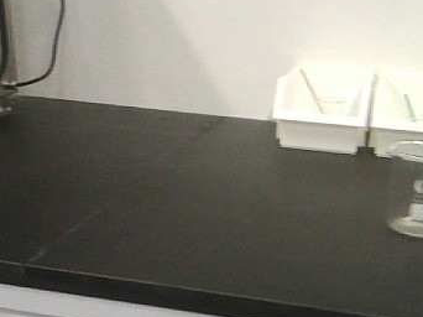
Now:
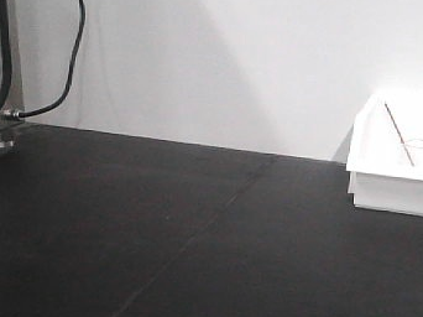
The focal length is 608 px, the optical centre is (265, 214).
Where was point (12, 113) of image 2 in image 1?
[10, 82]
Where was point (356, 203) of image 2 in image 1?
[281, 145]
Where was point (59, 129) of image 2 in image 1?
[45, 99]
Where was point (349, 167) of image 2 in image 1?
[275, 116]
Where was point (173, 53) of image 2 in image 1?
[137, 35]
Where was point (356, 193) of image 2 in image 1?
[281, 138]
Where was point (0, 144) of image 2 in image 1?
out of view
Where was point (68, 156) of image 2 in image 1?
[55, 117]
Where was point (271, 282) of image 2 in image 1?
[215, 186]
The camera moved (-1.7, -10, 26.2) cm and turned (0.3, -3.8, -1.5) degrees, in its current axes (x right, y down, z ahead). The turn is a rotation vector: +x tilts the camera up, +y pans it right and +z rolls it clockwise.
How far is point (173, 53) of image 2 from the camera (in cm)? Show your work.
Same point in image 1: (137, 35)
Lens distortion: small
Without the rotation = (137, 35) rotated by (-0.3, 3.8, 1.5) degrees = (183, 38)
Parallax in y = 38 - 53 = -15 px
Pixels from centre = 38 - 214 = -176 px
Depth = (focal length * move down - pixels from centre * move ahead) / parallax = (608 * (-10) - (-176) * 26.2) / (-15) = (-6080 - (-4611.2)) / (-15) = -1468.8 / (-15) = 97.9 cm
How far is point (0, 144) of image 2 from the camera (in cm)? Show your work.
Same point in image 1: out of view, so can't triangulate
Estimated depth: about 92.3 cm
